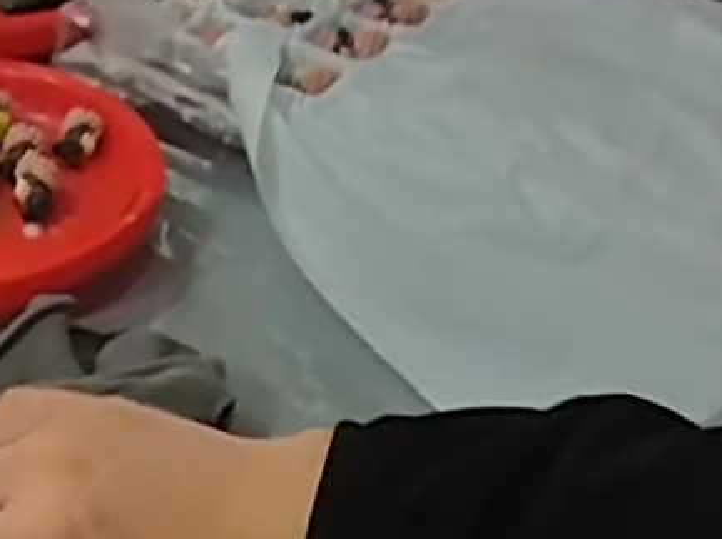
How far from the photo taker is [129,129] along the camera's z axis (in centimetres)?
60.4

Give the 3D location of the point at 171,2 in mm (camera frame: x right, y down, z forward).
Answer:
(-102, -143, 672)

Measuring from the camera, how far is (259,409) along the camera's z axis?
509 mm

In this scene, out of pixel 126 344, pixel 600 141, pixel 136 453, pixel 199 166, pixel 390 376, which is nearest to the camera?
pixel 136 453

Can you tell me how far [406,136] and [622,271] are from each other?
5.03 inches

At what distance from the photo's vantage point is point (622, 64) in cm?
64.7

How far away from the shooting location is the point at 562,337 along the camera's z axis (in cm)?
51.4

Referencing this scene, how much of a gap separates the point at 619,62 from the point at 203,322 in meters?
0.255

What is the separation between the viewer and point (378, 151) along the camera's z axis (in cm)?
57.4

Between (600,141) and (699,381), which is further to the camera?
(600,141)

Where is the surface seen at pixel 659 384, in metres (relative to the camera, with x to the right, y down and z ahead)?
(0.118, 0.046, 0.507)

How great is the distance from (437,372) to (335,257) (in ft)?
0.232

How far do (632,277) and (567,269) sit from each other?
26 mm

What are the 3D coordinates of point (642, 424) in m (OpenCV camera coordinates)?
(0.085, 0.047, 0.383)

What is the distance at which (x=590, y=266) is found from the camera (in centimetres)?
51.1

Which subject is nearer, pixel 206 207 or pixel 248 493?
pixel 248 493

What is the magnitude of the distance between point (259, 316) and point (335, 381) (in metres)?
0.048

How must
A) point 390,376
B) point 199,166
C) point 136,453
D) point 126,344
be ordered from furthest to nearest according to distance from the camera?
point 199,166 > point 390,376 > point 126,344 > point 136,453

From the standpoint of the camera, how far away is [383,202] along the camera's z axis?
558 millimetres

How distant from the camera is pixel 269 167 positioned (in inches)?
22.35

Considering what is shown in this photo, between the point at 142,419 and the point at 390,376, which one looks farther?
the point at 390,376

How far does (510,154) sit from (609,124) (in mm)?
56

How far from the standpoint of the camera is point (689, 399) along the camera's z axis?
0.505 meters
